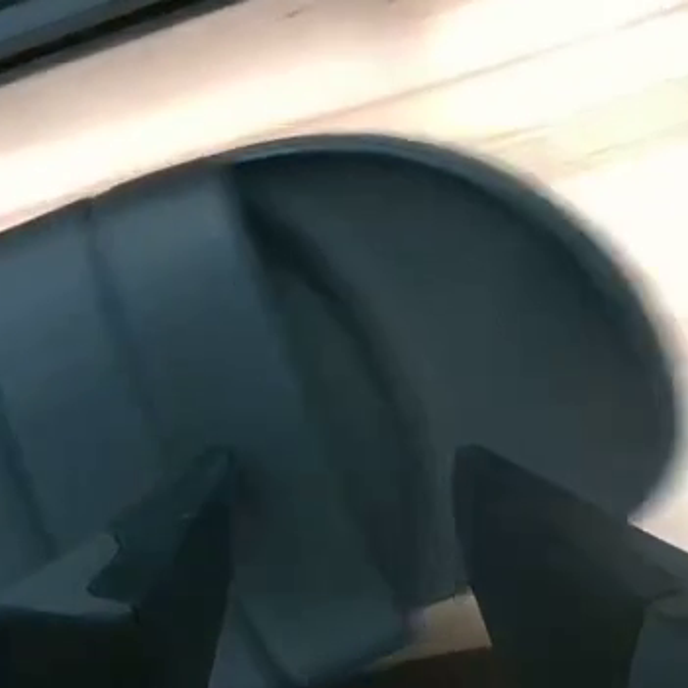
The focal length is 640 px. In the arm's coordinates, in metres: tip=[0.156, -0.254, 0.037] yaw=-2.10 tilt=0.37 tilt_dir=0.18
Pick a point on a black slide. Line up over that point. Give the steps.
Black slide: pixel (257, 336)
Going straight down, the gripper lands at: (376, 435)
Offset right in the picture ≈ -0.020 m
Offset up in the picture ≈ 0.022 m
Picture right, in the arm's axes = (cos(yaw), sin(yaw)) = (cos(-2.10), sin(-2.10)) = (-0.505, -0.863)
Picture up, in the arm's axes = (-sin(yaw), cos(yaw)) = (0.863, -0.505)
Move = offset right · picture right + offset up · picture up = -0.020 · (-0.505, -0.863) + 0.022 · (0.863, -0.505) = (0.029, 0.006) m
Goal = tip + move = (0.156, -0.254) + (0.029, 0.006) = (0.185, -0.248) m
Length of the move = √(0.029² + 0.006²) = 0.030 m
Lined up before moving (within 0.02 m)? 0.030 ≥ 0.02, so no
